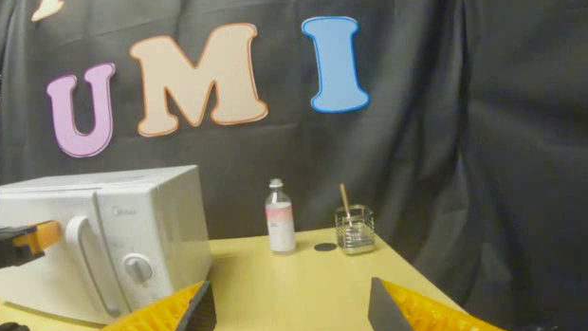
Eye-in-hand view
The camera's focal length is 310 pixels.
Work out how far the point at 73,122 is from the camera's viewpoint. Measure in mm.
747

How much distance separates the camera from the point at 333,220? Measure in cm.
83.0

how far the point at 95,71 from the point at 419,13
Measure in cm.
98.7

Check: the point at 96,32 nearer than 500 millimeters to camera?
No

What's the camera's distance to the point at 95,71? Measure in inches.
28.8

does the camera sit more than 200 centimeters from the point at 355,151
No

